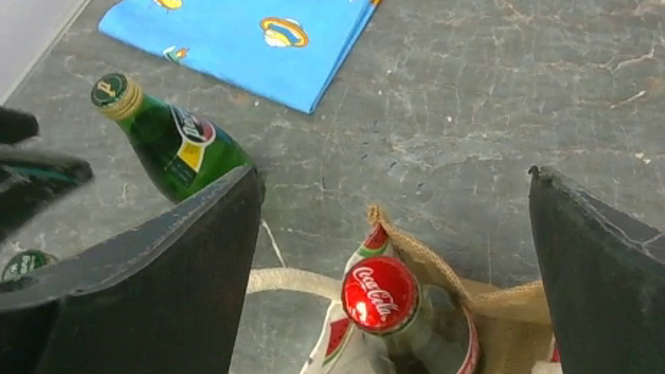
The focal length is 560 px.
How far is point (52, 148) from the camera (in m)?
0.567
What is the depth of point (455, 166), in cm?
48.2
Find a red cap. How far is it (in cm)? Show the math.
Pixel: (379, 285)
Endpoints: (380, 256), (380, 333)
Apparent span = 333 - 256 = 77 px
Physical span ~ 2.6 cm
Depth = focal length * physical span / apparent span = 560 * 2.6 / 77 = 18.9 cm
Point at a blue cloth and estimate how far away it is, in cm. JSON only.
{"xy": [264, 15], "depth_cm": 58.9}
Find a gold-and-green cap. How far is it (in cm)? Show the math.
Pixel: (117, 97)
Endpoints: (101, 79), (133, 111)
Apparent span = sqrt((133 - 101)**2 + (111 - 79)**2) = 45 px
Physical span ~ 2.8 cm
Depth = focal length * physical span / apparent span = 560 * 2.8 / 45 = 34.8 cm
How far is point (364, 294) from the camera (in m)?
0.199
